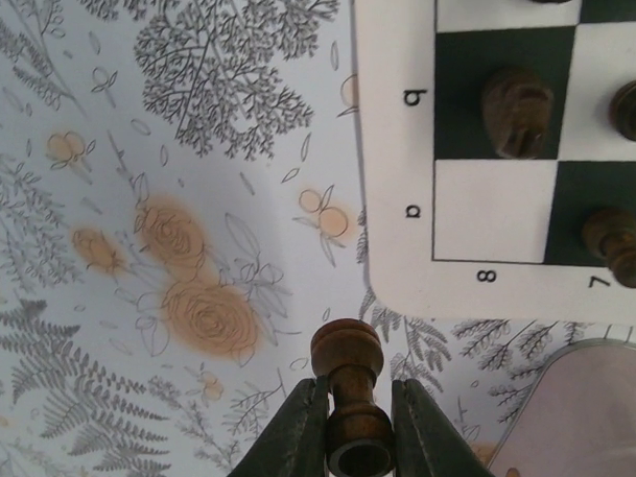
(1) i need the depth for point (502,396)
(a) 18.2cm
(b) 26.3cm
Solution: (a) 18.2cm
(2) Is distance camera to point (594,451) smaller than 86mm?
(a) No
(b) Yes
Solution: (a) No
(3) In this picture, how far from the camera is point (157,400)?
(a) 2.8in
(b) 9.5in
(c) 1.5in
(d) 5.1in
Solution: (b) 9.5in
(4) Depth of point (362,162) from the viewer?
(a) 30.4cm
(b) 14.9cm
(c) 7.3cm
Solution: (b) 14.9cm
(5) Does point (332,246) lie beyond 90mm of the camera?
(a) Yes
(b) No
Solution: (a) Yes
